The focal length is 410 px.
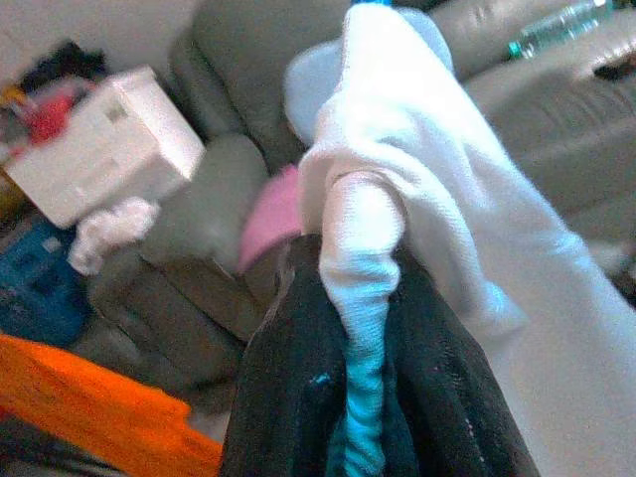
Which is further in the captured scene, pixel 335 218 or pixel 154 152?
pixel 154 152

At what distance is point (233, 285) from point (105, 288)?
302 millimetres

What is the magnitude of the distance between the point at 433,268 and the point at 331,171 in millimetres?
28

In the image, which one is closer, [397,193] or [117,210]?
[397,193]

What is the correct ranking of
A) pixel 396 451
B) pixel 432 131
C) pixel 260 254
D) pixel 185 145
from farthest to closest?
pixel 185 145 > pixel 260 254 > pixel 432 131 > pixel 396 451

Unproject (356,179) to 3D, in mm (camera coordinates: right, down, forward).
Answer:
(6, -10, 71)

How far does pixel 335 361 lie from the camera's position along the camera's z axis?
0.057 meters

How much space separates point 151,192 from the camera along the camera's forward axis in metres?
1.045

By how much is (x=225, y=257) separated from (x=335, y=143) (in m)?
0.879

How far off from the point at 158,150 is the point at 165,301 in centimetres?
37.4

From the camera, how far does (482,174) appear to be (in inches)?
3.95

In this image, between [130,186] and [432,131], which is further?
[130,186]

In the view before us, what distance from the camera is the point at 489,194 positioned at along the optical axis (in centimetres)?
10.1

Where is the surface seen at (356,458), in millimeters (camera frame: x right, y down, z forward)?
(6, 35, 63)

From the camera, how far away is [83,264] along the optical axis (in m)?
0.935

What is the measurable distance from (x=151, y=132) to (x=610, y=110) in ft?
3.252

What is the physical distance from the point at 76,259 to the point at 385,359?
3.391ft

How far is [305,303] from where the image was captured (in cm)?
6.3

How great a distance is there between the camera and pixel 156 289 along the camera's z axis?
99.2 centimetres

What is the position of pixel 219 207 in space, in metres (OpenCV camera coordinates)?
(-0.252, -0.074, 1.005)

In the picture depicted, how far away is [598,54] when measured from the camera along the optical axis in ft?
2.874

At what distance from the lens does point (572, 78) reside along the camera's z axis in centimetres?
86.8

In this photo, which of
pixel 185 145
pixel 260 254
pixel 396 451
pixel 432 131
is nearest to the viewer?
pixel 396 451
